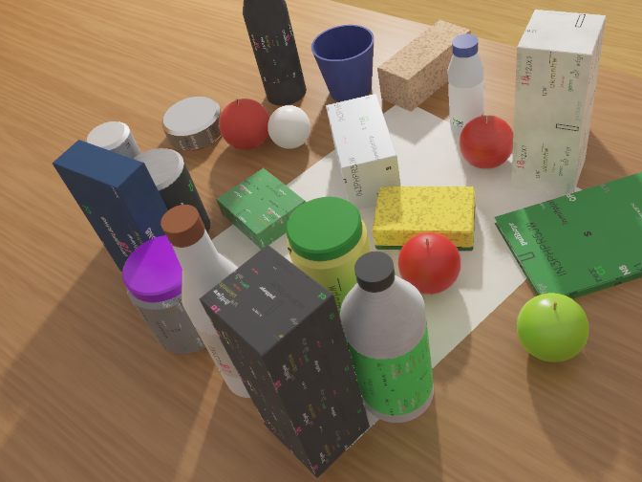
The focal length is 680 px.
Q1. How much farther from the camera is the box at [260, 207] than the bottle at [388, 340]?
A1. 282 millimetres

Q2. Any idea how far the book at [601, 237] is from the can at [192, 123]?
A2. 545 millimetres

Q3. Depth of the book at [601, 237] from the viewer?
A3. 716 millimetres

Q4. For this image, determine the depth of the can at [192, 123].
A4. 937 millimetres

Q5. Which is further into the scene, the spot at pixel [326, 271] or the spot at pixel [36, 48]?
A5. the spot at pixel [36, 48]

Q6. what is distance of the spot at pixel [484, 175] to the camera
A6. 822 millimetres

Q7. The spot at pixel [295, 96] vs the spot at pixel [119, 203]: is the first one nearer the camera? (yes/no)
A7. no

